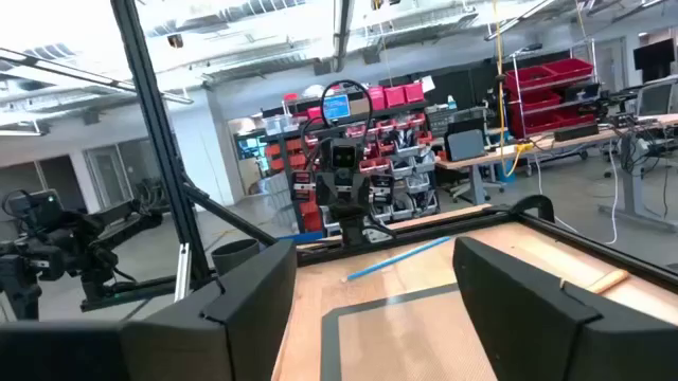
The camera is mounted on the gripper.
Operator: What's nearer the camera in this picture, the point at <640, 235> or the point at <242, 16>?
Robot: point at <640, 235>
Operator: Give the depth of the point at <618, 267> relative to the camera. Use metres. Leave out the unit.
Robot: 0.49
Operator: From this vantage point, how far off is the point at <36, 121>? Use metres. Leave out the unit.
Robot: 4.75
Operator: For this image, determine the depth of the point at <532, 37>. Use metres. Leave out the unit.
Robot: 4.78
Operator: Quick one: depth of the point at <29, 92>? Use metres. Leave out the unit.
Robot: 4.25
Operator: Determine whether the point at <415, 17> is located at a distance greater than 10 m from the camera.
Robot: no
